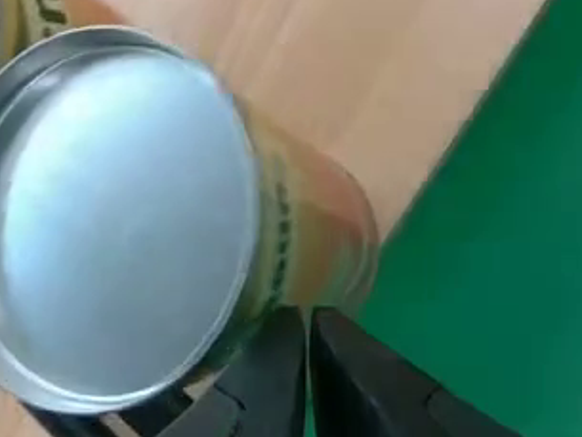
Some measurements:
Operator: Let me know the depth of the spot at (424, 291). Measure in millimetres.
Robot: 325 mm, roughly.
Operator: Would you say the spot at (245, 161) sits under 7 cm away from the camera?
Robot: no
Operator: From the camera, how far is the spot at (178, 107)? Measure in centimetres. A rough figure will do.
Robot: The spot at (178, 107) sits about 11 cm away.
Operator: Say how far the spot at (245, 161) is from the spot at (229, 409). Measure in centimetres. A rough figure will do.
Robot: approx 5 cm
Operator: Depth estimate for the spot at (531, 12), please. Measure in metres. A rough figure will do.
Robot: It's 0.18 m away.
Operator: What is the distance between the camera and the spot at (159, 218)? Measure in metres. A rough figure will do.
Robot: Around 0.11 m.
